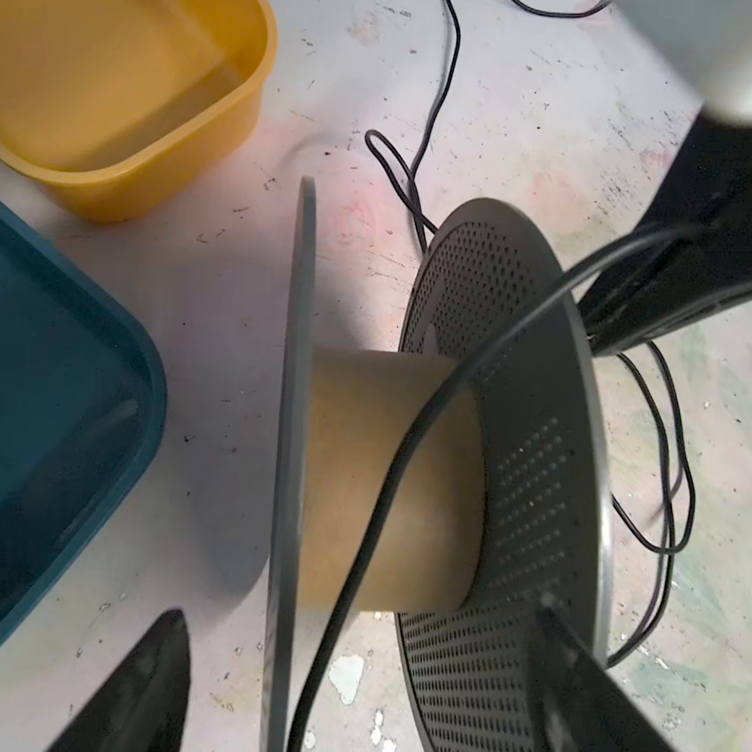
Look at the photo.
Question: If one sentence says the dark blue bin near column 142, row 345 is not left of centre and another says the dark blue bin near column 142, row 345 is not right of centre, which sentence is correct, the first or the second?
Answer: the second

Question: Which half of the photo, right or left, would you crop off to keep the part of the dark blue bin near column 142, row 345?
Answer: right

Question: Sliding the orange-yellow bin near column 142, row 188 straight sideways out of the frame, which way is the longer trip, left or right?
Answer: right

